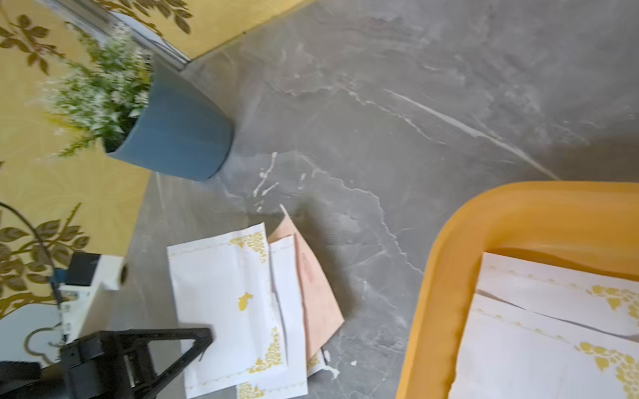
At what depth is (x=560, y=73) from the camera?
0.250 meters

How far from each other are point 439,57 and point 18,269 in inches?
27.41

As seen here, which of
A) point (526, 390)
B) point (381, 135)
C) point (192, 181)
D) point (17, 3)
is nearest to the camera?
point (526, 390)

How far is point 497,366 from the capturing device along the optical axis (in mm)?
188

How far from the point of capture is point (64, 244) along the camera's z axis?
63.0cm

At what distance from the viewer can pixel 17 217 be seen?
0.592 m

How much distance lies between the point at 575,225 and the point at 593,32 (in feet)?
0.522

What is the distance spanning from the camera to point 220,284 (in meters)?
0.346

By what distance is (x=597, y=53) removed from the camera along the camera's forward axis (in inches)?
9.37

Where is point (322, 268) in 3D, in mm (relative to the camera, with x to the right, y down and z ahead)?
(5, 66, 335)

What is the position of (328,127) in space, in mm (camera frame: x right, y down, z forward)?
(13, -76, 403)

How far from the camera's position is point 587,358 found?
166mm

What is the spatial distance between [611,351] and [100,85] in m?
0.509

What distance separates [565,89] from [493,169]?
0.073m

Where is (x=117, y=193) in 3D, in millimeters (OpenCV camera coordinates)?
(-387, -7, 695)

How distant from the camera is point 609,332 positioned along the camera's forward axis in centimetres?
16.6

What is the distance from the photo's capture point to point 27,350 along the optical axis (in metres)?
0.580

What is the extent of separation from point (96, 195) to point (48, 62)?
0.215 m

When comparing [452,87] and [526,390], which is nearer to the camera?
[526,390]

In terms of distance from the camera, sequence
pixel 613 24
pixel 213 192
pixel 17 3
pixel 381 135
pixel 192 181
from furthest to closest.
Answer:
pixel 17 3 > pixel 192 181 > pixel 213 192 > pixel 381 135 > pixel 613 24

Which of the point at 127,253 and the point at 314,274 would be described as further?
the point at 127,253

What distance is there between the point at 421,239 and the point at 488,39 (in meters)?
0.180
